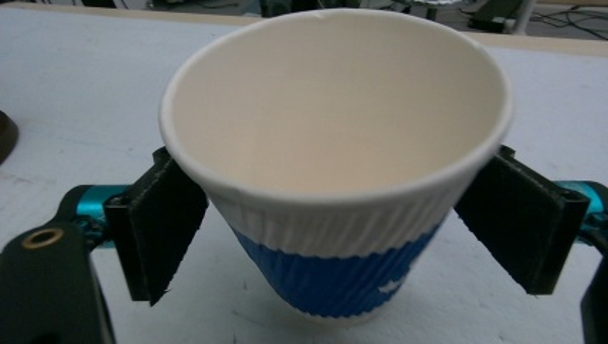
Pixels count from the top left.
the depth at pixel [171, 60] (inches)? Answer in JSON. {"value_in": 11.6}
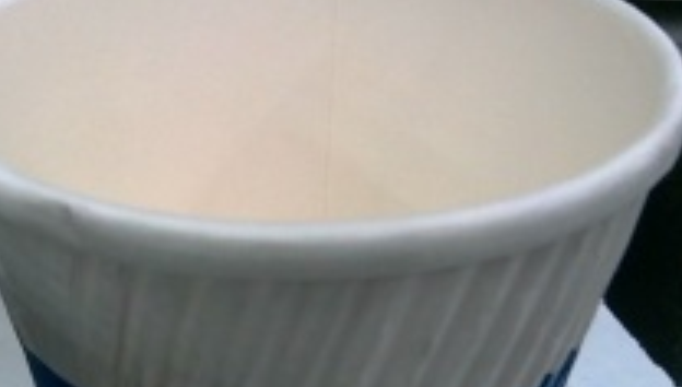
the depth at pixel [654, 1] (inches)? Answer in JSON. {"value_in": 118.6}
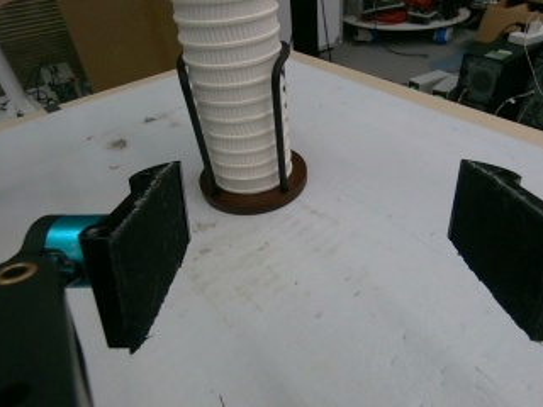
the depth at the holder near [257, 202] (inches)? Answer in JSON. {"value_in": 13.1}
